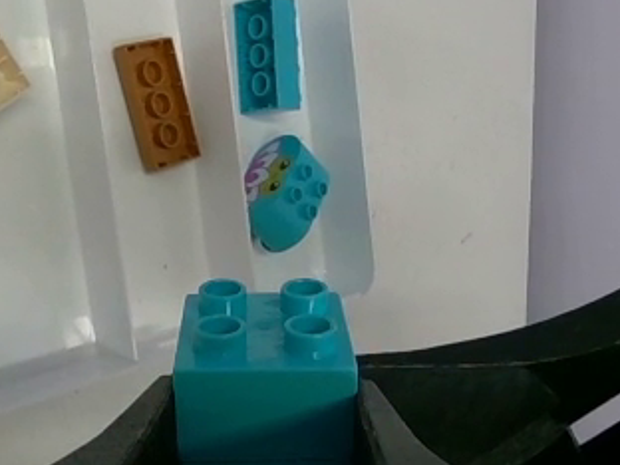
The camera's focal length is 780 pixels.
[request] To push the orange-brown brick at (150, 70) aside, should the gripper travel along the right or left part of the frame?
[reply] left
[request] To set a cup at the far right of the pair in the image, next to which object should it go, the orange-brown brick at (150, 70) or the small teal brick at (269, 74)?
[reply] the small teal brick
